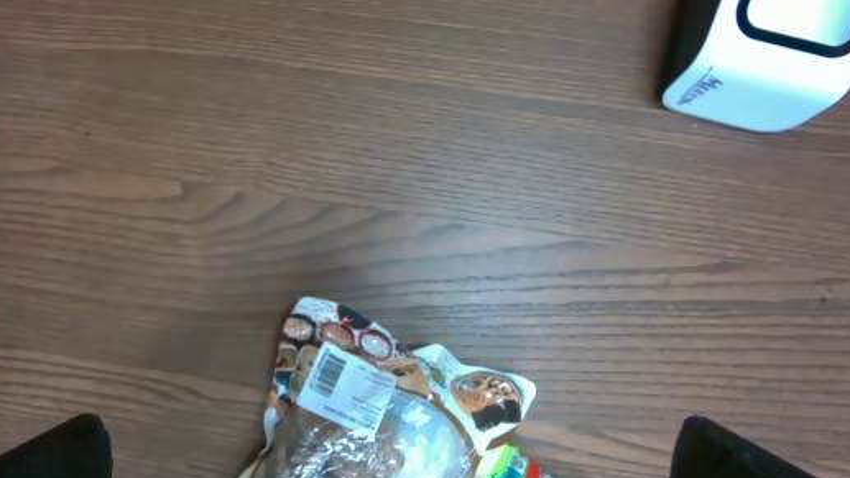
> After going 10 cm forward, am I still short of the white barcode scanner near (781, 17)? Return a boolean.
True
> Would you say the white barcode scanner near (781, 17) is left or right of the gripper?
right
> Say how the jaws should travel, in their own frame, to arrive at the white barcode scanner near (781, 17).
Right: 22.3 cm, then up: 6.4 cm, then forward: 25.5 cm
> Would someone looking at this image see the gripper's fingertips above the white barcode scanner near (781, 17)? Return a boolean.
False
